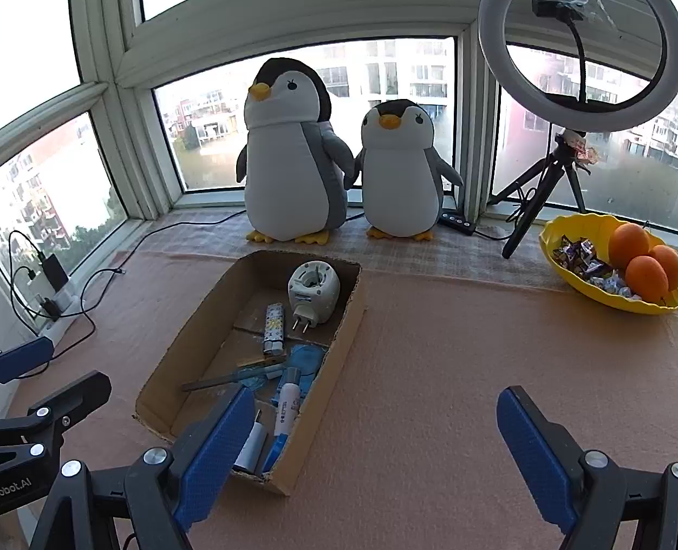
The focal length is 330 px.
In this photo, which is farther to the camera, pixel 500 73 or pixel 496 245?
pixel 496 245

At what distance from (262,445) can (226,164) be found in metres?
0.60

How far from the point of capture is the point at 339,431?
291mm

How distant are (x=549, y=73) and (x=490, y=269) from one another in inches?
13.03

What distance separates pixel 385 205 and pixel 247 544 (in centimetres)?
45.6

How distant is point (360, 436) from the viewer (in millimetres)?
284

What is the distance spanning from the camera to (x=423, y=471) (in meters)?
0.25

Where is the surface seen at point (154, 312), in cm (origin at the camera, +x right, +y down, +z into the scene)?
(-29.1, 5.4, 46.4)

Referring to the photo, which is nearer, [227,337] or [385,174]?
[227,337]

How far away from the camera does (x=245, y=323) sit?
1.343 ft

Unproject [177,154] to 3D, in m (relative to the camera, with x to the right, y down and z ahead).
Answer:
(-0.388, -0.289, 0.695)

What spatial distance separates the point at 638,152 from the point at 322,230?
579 mm

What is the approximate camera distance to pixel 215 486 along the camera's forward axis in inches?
2.93

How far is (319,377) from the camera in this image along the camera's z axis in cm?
27.6

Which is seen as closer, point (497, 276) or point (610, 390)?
point (610, 390)

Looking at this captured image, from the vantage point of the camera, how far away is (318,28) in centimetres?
39.9

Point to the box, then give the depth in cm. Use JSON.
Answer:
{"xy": [319, 408], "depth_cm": 29.0}

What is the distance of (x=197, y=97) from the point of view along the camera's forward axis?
58.6 cm
